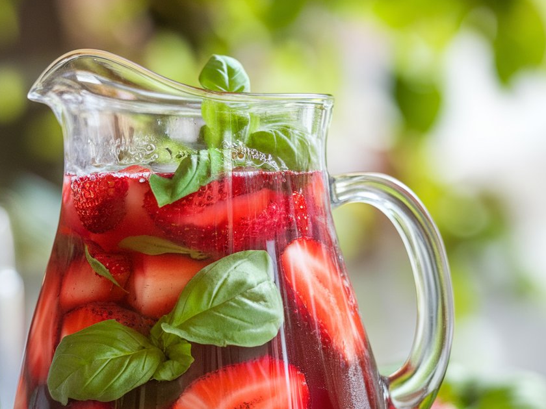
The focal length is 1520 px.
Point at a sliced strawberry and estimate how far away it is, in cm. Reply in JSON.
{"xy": [234, 212], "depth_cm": 61.2}
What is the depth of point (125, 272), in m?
0.607
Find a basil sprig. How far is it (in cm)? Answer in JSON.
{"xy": [166, 347], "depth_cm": 59.3}
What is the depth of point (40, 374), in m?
0.635
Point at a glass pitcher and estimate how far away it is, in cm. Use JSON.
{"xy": [205, 345], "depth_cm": 59.2}
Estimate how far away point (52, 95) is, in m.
0.646
